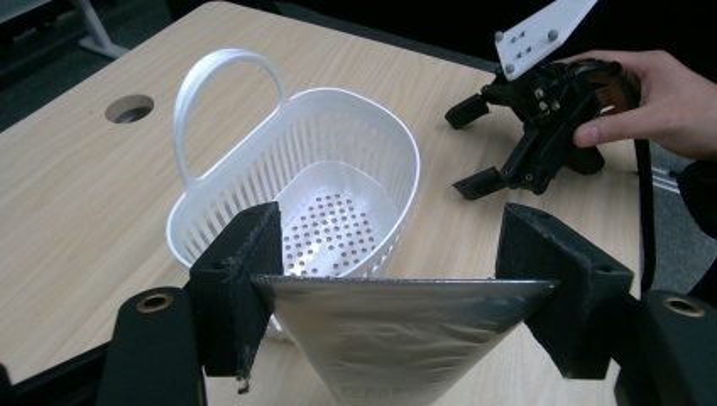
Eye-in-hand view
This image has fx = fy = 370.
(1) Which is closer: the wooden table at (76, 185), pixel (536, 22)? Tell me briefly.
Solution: Going with pixel (536, 22).
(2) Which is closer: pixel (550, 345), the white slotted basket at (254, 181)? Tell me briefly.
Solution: Going with pixel (550, 345).
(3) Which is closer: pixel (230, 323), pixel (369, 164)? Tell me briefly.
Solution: Going with pixel (230, 323).
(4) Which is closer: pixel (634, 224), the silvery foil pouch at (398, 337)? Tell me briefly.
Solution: Going with the silvery foil pouch at (398, 337).
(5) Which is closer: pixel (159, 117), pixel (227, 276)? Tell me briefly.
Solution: Going with pixel (227, 276).
